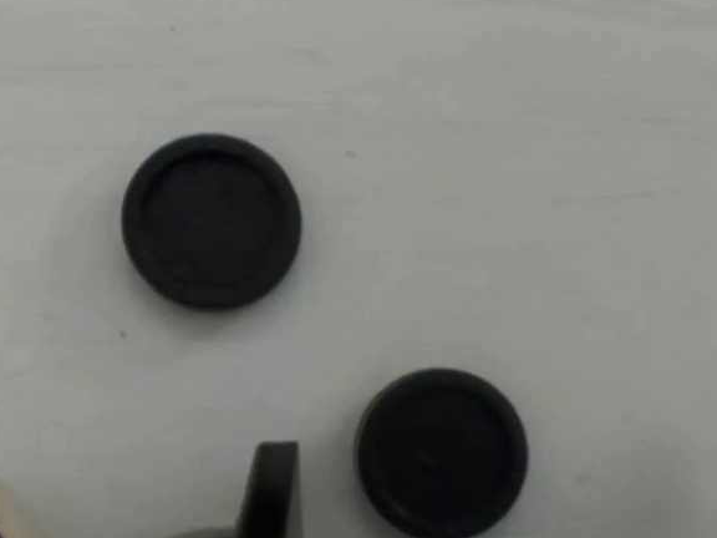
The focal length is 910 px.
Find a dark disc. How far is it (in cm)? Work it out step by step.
Location: (440, 455)
Opposite edges: (355, 450), (526, 460)
Size in pixels = sqrt((526 - 355)**2 + (460 - 450)**2) = 171 px
True size ~ 3.1 cm
Distance = focal length * true size / size in pixels = 910 * 3.1 / 171 = 16.5 cm
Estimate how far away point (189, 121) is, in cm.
16.6
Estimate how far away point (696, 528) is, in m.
0.175
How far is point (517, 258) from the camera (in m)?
0.173
